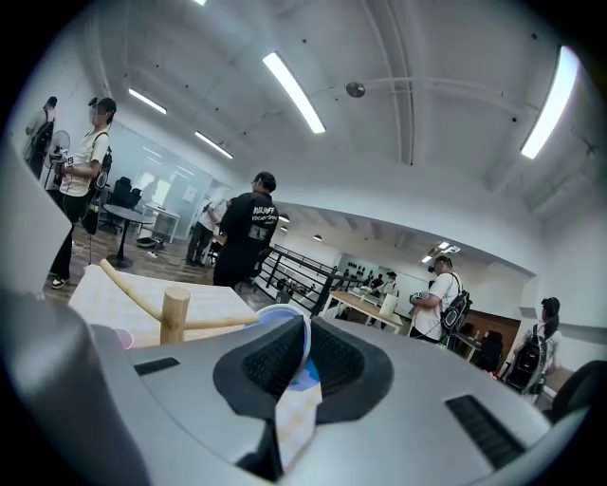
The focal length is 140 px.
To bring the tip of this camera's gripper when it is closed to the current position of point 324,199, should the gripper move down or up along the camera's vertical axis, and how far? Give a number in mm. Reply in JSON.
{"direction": "up", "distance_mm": 1055}

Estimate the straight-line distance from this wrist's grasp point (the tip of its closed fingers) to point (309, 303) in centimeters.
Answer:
302.0

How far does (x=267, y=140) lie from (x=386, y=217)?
3615 millimetres

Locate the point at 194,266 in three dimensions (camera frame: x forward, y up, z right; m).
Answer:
(2.797, -0.470, -2.565)

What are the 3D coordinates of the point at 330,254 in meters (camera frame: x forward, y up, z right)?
(4.884, -0.313, 0.823)

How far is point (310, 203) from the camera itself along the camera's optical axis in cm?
319.6

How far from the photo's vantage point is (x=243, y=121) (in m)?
2.83

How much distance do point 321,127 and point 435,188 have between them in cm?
219.6

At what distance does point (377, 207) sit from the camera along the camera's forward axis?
2444 mm

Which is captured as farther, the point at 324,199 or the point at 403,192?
the point at 324,199

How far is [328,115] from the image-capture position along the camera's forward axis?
7.115ft

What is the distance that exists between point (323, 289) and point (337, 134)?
316.8cm

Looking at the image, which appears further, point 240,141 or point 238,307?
point 240,141

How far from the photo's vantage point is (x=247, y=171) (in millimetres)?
4977

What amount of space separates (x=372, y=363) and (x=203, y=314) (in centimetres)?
69.5

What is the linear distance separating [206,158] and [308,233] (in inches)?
179.15

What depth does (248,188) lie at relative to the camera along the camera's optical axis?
4607mm

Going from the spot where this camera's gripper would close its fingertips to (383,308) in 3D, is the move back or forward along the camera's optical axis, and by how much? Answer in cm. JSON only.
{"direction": "forward", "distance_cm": 186.3}

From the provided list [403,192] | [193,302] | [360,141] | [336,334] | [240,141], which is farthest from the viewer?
[240,141]

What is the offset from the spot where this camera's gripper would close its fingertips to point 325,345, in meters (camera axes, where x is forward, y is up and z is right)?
(-0.022, -0.013, 0.020)

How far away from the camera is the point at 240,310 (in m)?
0.68

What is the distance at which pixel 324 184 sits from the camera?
3101 mm

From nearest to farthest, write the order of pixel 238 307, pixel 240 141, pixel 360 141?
1. pixel 238 307
2. pixel 360 141
3. pixel 240 141

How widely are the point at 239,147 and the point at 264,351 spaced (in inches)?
218.56

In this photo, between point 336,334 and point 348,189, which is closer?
point 336,334

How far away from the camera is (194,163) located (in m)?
3.68

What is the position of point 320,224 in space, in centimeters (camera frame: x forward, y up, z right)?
(525.1, 78.7, 50.0)
